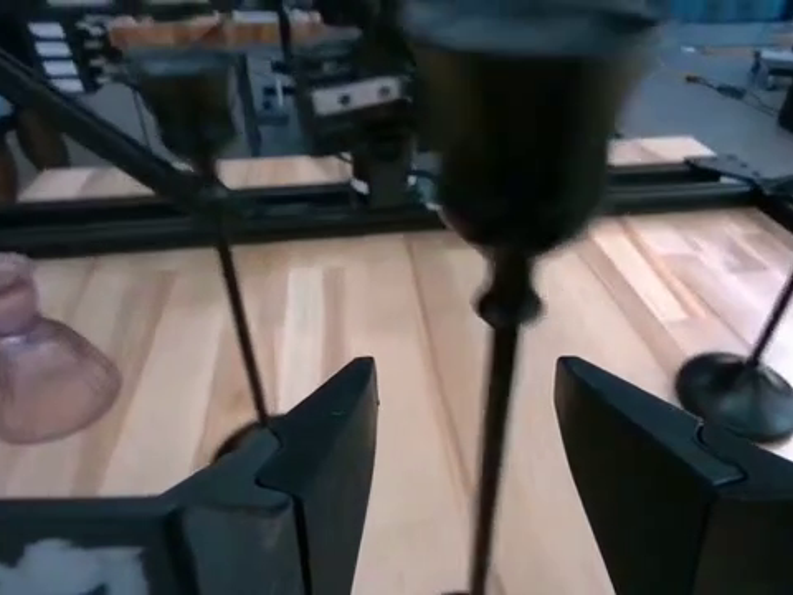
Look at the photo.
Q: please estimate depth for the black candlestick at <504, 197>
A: 0.069 m
